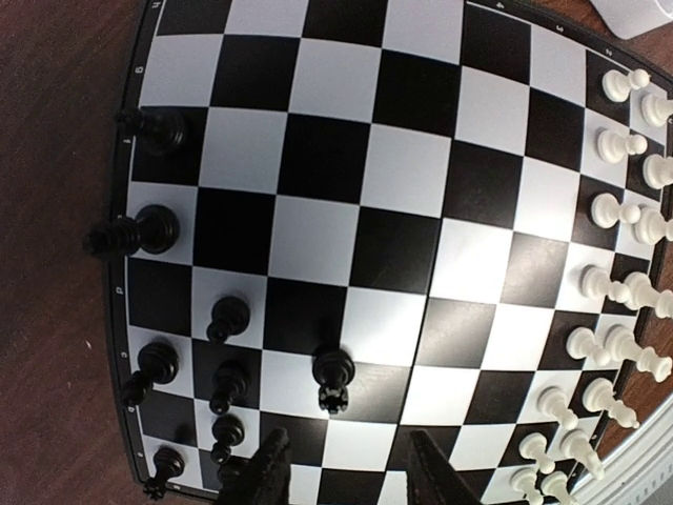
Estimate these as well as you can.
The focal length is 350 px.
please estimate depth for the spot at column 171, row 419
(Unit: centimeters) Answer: 14.8 centimeters
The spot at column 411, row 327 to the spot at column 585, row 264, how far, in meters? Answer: 0.089 meters
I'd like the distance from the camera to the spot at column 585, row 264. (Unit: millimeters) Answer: 140 millimeters
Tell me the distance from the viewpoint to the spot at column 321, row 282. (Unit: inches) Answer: 5.4 inches
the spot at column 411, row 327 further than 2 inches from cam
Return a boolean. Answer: True
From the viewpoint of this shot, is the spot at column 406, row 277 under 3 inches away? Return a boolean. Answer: False
